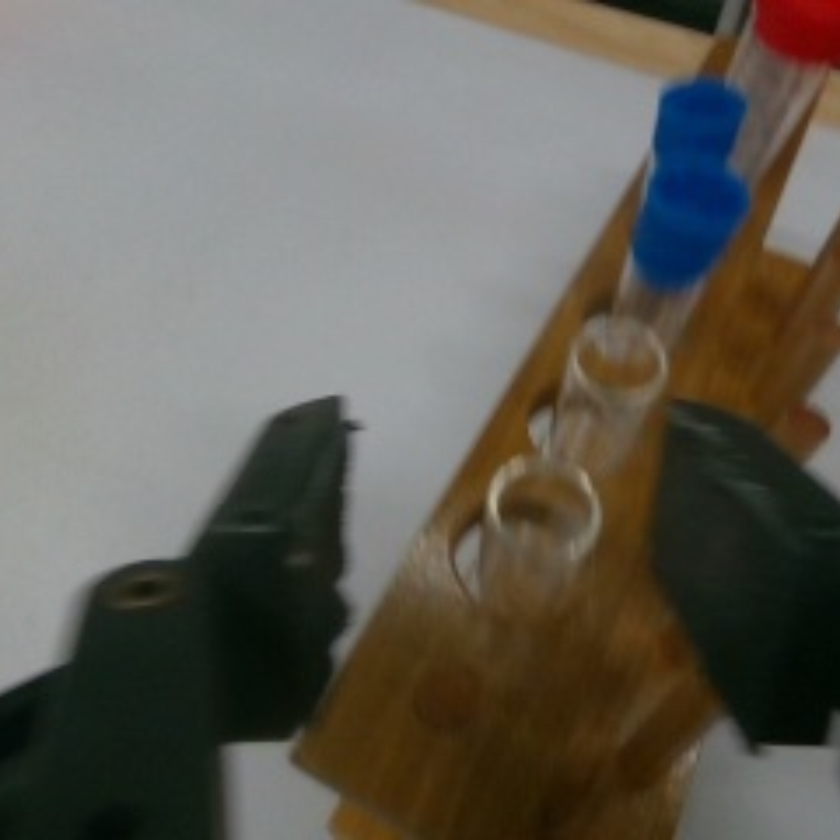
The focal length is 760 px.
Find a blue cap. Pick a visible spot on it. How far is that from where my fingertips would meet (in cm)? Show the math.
Where the fingertips would meet: at (485, 464), depth: about 11.2 cm
Blue cap: at (691, 215), depth: about 12.8 cm
Forward = object depth - fingertip depth = 12.8 - 11.2 = 1.6 cm
Right of the fingertips: about 3.6 cm
Down from the fingertips: about -4.1 cm
Total distance = sqrt(forward^2 + right^2 + down^2) = sqrt(1.6^2 + 3.6^2 + (-4.1)^2) = 5.7 cm
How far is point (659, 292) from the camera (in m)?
0.140
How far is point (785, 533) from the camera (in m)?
0.070
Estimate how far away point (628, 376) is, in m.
0.149
